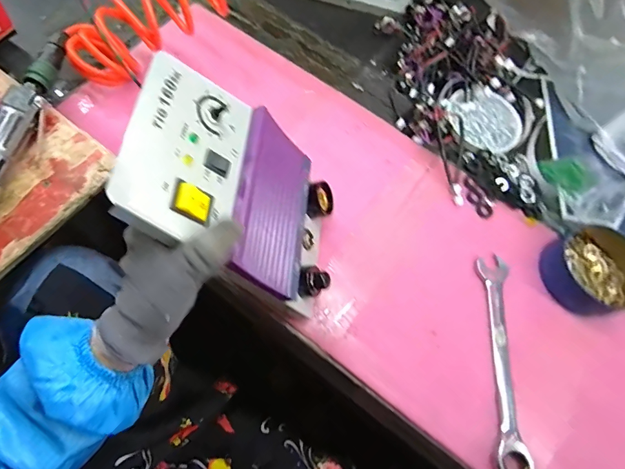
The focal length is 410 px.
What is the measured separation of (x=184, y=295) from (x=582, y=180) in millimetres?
525

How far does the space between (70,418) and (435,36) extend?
61.8 centimetres

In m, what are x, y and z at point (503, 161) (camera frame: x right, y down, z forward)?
(0.240, -0.093, 0.545)

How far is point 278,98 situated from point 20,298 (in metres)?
0.36

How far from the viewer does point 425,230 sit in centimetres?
48.3

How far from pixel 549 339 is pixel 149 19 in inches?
21.48

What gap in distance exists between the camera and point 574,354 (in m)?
0.45

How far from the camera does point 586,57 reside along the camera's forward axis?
586 mm

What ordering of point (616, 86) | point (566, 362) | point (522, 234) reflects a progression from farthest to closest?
point (616, 86)
point (522, 234)
point (566, 362)

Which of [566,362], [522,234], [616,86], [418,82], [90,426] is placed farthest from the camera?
[616,86]

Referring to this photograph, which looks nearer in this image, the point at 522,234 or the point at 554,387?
the point at 554,387

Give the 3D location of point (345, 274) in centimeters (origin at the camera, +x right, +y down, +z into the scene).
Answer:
(3.3, 4.3, 44.0)

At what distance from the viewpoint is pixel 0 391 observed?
30.0 centimetres

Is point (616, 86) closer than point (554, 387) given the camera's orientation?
No

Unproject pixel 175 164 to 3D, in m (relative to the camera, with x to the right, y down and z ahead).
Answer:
(-0.097, -0.049, 0.278)

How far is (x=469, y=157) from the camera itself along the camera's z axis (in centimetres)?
54.0

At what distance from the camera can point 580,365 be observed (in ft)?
1.46

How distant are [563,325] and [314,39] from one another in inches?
18.50

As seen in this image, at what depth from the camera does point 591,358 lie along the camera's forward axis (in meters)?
0.45

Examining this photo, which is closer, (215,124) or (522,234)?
(215,124)

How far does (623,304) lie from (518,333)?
121mm

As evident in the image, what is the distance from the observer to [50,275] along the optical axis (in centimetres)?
39.0

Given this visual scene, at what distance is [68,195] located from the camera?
0.40 m
